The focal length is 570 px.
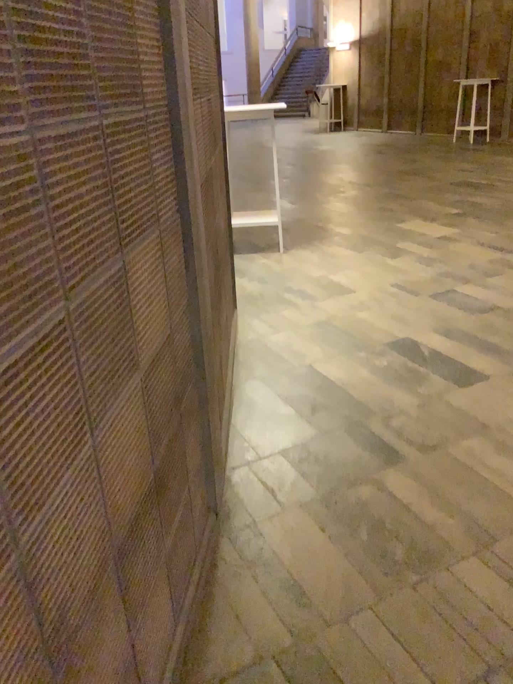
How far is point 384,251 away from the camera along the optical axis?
4699 millimetres

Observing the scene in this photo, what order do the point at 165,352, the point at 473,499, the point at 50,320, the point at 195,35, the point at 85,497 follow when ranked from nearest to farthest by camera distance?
1. the point at 50,320
2. the point at 85,497
3. the point at 165,352
4. the point at 195,35
5. the point at 473,499

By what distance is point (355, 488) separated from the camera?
2.05 metres

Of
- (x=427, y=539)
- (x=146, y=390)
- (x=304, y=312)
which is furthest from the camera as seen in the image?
(x=304, y=312)

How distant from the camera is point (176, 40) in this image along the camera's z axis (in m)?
1.40

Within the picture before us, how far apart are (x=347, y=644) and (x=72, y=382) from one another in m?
1.10

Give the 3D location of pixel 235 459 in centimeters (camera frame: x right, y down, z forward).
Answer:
(-8, 50, 224)

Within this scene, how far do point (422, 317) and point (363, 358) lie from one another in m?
0.66

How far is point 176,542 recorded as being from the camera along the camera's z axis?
1539mm

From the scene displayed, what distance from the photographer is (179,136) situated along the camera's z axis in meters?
1.44

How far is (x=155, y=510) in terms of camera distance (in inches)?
52.3

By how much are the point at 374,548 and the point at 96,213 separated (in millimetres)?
1366

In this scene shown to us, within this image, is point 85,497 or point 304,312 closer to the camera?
point 85,497

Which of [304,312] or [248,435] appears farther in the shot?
[304,312]

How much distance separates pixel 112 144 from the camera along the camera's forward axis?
1.05 m

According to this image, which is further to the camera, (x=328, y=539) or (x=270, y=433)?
(x=270, y=433)

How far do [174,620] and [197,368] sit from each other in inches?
27.2

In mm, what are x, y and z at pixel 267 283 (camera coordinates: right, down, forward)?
(87, -378, 4180)

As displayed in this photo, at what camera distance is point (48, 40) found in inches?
32.2

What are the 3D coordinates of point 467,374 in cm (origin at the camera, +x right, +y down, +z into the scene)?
(104, 19, 278)

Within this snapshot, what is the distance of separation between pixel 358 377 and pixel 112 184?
6.53 feet

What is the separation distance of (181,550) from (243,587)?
9.6 inches

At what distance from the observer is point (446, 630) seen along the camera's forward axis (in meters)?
1.52
